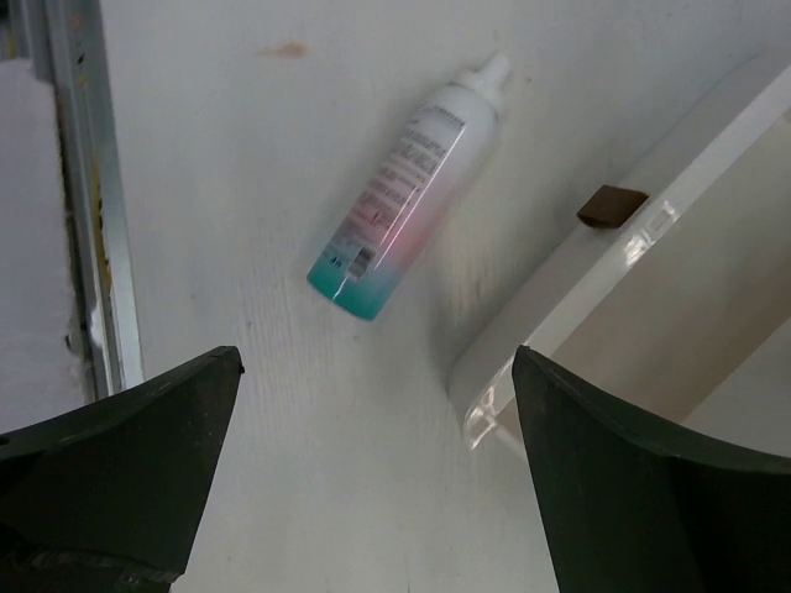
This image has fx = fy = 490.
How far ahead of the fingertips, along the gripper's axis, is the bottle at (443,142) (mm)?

The bottle at (443,142) is 133 millimeters ahead.

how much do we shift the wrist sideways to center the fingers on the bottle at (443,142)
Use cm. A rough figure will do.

From here, 3 centimeters to the right.

